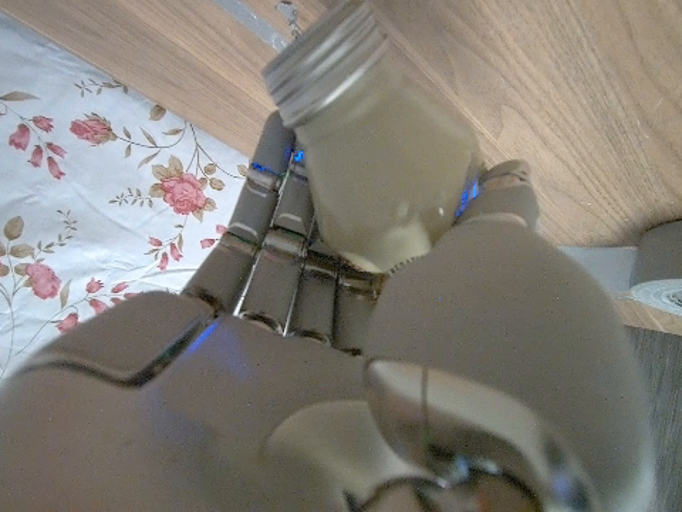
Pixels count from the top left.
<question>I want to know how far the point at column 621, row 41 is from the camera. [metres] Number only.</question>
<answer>0.169</answer>
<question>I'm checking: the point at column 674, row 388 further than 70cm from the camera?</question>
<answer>Yes</answer>
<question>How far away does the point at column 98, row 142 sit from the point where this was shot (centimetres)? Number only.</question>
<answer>36.6</answer>
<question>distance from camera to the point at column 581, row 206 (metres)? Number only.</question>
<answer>0.313</answer>
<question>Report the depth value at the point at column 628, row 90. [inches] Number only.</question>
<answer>7.5</answer>
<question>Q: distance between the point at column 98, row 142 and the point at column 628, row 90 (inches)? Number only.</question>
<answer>19.4</answer>
